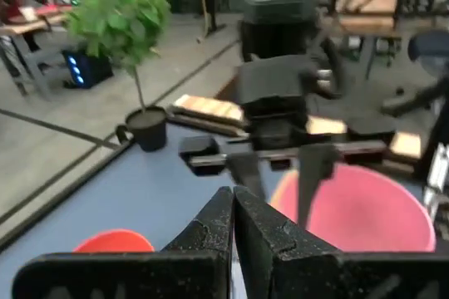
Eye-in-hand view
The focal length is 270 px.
[request] Estimate the distance from the fingertips to the pink bowl at <369, 218>. Use inches. A rough figure will do. Tell me briefly.
[reply] roughly 11 inches
